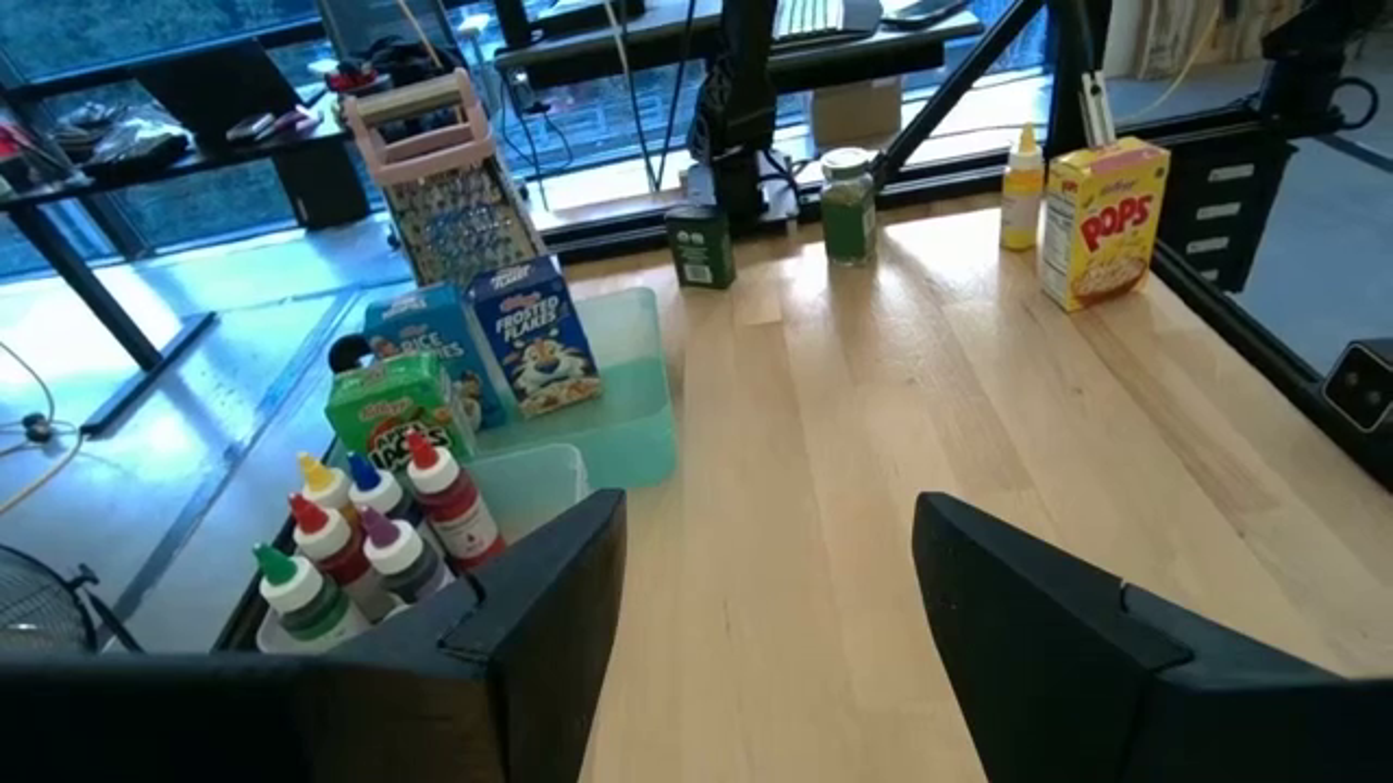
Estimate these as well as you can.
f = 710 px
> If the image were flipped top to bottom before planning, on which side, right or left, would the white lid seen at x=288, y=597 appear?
Left
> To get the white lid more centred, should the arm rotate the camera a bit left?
Yes
